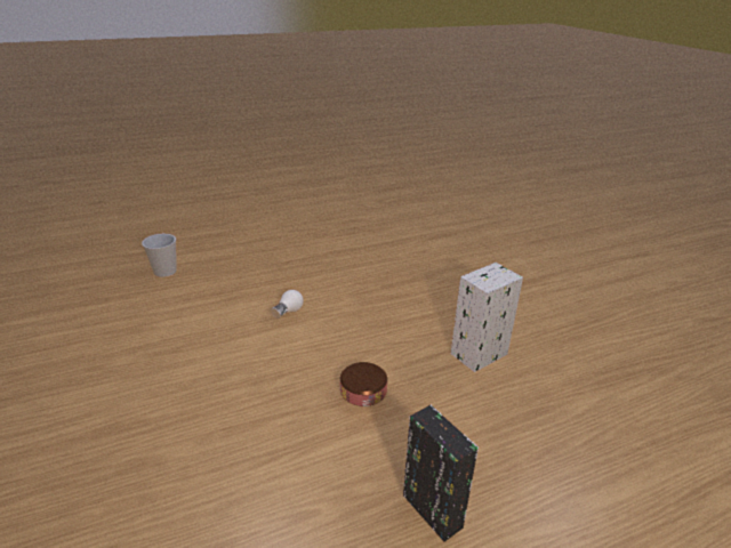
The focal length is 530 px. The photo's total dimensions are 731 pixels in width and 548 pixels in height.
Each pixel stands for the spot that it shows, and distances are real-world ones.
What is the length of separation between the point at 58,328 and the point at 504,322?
0.901m

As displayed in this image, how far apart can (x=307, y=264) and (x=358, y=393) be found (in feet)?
1.665

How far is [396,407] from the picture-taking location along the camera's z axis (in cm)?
92.7

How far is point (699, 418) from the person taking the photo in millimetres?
916

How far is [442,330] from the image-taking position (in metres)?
1.116

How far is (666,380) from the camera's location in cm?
99.6

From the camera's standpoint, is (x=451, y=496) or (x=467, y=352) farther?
(x=467, y=352)

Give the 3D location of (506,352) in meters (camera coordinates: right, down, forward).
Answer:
(0.278, 0.154, 1.045)

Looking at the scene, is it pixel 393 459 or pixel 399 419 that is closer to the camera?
pixel 393 459

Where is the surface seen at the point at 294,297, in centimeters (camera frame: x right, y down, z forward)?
(-15.3, 5.0, 113.7)

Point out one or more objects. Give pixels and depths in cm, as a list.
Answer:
- box [439, 472]: 67.1 cm
- can [363, 384]: 92.4 cm
- cup [161, 256]: 124.2 cm

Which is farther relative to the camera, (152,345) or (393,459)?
(152,345)

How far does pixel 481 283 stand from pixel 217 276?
2.164ft

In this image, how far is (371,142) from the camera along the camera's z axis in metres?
2.207

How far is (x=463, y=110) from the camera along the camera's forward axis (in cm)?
268.1

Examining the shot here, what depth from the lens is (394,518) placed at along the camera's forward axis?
744mm

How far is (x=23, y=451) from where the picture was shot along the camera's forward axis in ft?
2.728

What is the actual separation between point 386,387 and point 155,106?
2.258m
